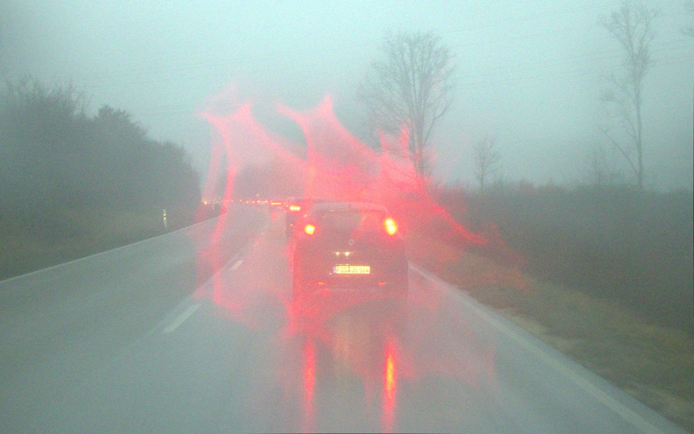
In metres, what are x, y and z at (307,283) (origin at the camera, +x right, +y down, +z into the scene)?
(-0.51, 0.95, 16.81)

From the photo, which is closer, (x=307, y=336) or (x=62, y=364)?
(x=62, y=364)

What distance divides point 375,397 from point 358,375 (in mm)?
365

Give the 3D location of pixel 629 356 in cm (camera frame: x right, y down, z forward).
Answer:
(271, 136, 1177)

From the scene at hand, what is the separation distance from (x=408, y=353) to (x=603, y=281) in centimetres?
1554

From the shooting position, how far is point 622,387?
33.5ft

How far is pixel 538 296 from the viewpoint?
1841 centimetres

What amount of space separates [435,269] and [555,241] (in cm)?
2035

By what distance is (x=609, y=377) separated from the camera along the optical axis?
35.4 feet

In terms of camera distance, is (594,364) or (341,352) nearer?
(594,364)

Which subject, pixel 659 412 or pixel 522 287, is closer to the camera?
pixel 659 412

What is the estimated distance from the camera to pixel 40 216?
41.3 metres

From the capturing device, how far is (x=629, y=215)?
94.5 ft

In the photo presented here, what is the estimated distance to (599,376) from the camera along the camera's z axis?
10975 millimetres

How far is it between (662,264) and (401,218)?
24.8ft

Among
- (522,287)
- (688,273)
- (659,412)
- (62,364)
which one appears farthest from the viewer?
(688,273)

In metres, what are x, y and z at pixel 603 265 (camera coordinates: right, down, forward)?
(6.02, 1.22, 28.85)

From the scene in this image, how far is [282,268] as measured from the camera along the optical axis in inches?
660

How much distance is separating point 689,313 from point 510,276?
3.24 m

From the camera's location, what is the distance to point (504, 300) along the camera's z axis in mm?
17992

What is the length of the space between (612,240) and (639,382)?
18457mm

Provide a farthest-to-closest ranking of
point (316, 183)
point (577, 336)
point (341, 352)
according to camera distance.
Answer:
point (316, 183) → point (341, 352) → point (577, 336)

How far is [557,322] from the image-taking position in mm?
14914
